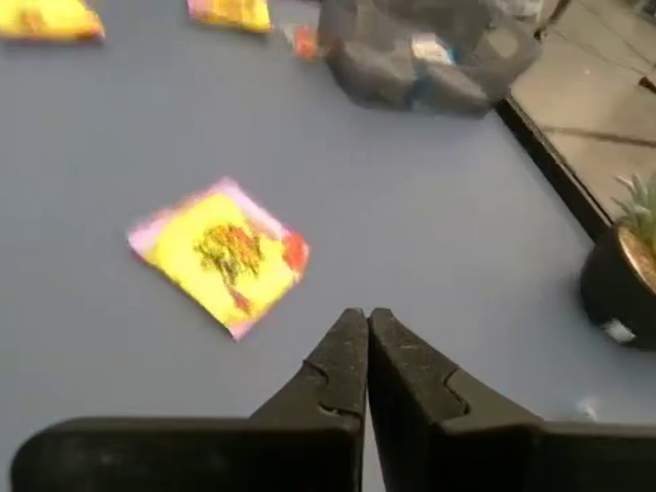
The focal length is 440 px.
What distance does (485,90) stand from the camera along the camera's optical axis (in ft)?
1.448

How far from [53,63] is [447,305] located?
310 millimetres

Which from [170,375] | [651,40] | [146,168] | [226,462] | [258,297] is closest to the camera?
[226,462]

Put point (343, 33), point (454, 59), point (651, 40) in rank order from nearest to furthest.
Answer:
point (343, 33), point (454, 59), point (651, 40)

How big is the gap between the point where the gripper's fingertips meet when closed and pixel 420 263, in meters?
0.201

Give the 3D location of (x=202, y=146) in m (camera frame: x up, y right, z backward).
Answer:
(0.067, -0.085, -0.299)

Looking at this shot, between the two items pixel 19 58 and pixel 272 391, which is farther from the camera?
pixel 19 58

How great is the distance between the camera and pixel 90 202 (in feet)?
0.793

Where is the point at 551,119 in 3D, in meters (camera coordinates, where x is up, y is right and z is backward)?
(0.773, 1.367, -2.698)

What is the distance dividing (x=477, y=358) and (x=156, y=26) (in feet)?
1.178

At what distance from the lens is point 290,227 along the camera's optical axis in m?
0.282

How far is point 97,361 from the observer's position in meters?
0.193

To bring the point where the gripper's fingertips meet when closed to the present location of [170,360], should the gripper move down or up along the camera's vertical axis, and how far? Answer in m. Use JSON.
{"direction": "down", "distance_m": 0.034}

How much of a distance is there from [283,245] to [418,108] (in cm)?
23.7

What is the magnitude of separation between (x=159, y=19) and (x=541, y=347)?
39.6 cm

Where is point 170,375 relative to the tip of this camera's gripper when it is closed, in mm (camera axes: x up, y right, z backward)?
(-40, -82, -91)

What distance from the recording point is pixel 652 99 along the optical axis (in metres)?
3.666

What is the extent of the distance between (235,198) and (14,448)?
6.52 inches

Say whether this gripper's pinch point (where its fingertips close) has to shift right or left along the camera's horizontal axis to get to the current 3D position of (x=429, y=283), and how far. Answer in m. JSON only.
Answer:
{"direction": "right", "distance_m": 0.057}

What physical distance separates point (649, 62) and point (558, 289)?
210.51 inches

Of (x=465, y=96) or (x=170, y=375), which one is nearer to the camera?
(x=170, y=375)

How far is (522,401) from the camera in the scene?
0.260m

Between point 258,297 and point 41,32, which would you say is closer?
point 258,297

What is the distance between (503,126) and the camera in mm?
478

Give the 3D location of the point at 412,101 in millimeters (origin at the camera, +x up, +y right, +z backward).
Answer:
(136, 79, -418)

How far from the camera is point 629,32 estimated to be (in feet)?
15.896

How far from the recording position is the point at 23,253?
0.211 meters
